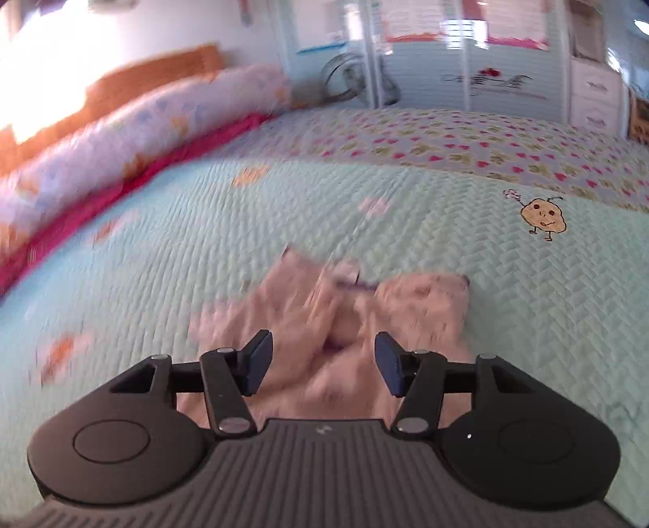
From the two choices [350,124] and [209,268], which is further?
[350,124]

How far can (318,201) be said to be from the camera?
1.369ft

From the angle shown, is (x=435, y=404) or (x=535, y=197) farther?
(x=535, y=197)

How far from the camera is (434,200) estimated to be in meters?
0.370

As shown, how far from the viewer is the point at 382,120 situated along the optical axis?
31.75 inches

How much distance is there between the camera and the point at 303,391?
0.192 m

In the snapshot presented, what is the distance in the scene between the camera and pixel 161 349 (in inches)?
9.41

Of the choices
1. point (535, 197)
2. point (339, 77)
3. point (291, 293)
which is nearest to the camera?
point (291, 293)

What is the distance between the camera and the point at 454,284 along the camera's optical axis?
23.5 cm

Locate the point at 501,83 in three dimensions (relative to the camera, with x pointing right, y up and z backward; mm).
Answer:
(1052, 1109, -1340)

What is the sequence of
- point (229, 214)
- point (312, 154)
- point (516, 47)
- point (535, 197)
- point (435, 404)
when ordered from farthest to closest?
point (516, 47) > point (312, 154) > point (229, 214) > point (535, 197) > point (435, 404)

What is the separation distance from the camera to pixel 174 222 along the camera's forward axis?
0.453 meters

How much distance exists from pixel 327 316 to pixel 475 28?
1958mm

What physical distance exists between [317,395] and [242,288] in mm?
145

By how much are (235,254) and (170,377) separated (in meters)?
0.278

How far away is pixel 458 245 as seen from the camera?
11.41 inches

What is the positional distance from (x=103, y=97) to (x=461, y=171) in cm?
135.6

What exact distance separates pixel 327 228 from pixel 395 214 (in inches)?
3.32

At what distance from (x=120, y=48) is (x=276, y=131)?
1043 mm

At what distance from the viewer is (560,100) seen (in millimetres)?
1190

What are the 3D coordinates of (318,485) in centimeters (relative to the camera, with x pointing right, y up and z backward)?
(-0.1, -3.6, -4.0)

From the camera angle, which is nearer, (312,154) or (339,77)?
(312,154)

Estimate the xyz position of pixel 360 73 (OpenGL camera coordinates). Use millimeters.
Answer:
(226, 1323, -1736)
